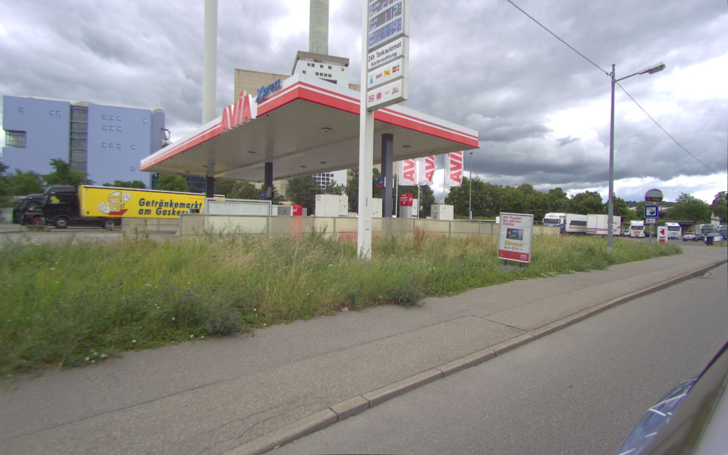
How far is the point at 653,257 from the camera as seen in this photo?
17.2 meters

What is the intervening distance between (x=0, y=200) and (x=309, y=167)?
85.1m

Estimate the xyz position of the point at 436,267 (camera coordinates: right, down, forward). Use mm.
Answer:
(1564, 851, 7571)

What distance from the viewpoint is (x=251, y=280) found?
561 cm

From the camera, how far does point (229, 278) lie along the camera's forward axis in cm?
590

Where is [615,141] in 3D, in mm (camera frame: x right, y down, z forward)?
(10892, -3326, 15982)

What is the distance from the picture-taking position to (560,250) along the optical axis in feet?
42.9

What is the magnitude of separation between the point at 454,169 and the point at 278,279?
34.5 meters

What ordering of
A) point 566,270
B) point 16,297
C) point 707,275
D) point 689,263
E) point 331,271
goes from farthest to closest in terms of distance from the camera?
point 689,263 → point 707,275 → point 566,270 → point 331,271 → point 16,297

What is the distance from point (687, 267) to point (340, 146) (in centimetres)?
1495

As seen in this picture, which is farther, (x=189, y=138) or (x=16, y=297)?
(x=189, y=138)

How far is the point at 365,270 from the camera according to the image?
664 centimetres

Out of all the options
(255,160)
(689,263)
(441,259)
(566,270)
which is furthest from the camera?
(255,160)

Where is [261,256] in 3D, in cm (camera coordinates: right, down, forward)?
(-174, 58, 670)

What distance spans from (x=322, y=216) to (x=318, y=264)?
527cm

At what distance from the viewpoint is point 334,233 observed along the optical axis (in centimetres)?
1117

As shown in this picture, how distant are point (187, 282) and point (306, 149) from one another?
50.6 ft

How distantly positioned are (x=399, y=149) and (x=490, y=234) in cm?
677

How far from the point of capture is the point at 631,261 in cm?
1491

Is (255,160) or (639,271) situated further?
(255,160)

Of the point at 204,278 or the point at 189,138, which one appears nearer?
the point at 204,278

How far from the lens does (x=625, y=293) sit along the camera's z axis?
26.4 ft

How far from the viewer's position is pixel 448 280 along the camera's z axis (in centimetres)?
782
